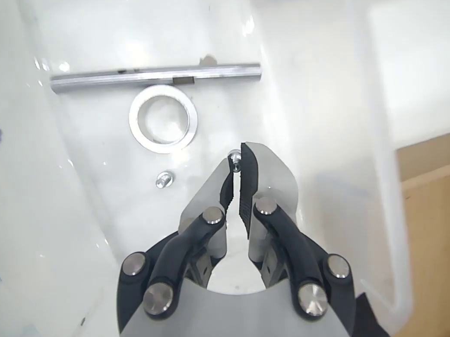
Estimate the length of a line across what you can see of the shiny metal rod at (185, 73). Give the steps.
True size ~ 16.1 cm
Edges: (50, 84), (260, 68)
Apparent size = sqrt((260 - 50)**2 + (84 - 68)**2) = 211 px
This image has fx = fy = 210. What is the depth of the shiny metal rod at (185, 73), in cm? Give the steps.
Distance from the camera = focal length * true size / apparent size = 210 * 16.1 / 211 = 16.0 cm
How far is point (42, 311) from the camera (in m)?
0.170
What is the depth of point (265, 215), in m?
0.085
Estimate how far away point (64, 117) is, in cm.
15.8
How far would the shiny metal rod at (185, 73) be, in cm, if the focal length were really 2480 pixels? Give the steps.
Distance from the camera = focal length * true size / apparent size = 2480 * 16.1 / 211 = 189.2 cm
